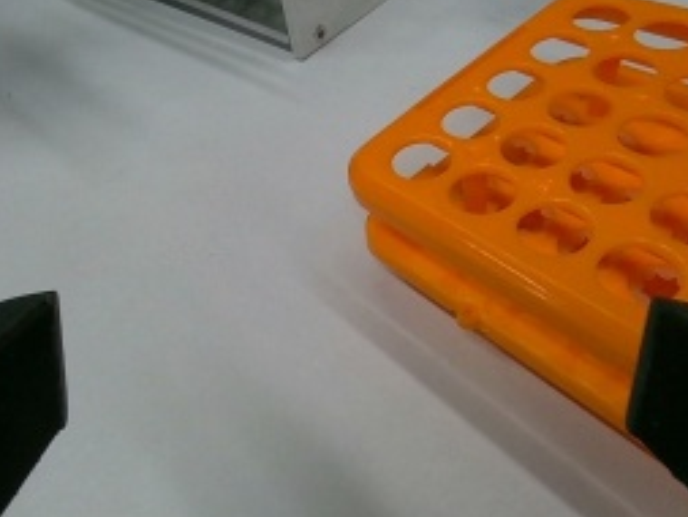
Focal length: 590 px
### Determine whether the orange rack near (659, 186) is positioned farther from the camera than the point at (300, 292).
No.

### Using depth, how far is the point at (6, 344) from the orange rack near (659, 186)? Measure in centimetres.
15.4 cm.

### Can you tell how far the point at (586, 515) is from the camera? Measure in centimetres.
15.6 cm.

### Say which is more distant from the camera: the point at (6, 344) or the point at (53, 235).
The point at (53, 235).

### If you measured straight from the point at (591, 425) to the point at (53, 235) with a ruler, what would you get? Measure in centimetres.
22.7 cm.

### How far is the point at (455, 346) from where the picture was taken? Measure in centimetres.
19.3 cm.

### What's the distance between the point at (586, 515) and the point at (300, 292)? Measure in centimetres.
11.2 cm.

### how far away is the point at (455, 346) from the point at (333, 466)
Measure in centimetres.
5.4 cm.

